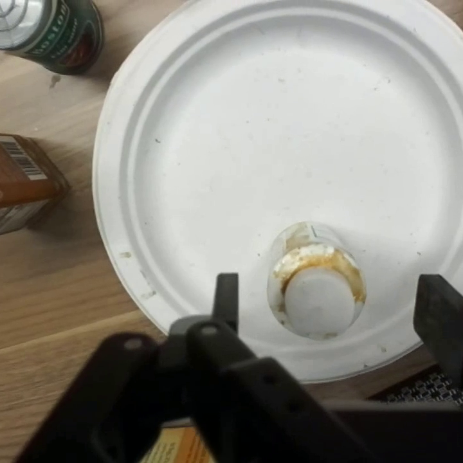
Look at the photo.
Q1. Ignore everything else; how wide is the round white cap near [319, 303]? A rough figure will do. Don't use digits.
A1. Three centimetres

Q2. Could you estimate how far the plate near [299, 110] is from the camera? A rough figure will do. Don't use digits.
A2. Twenty-six centimetres

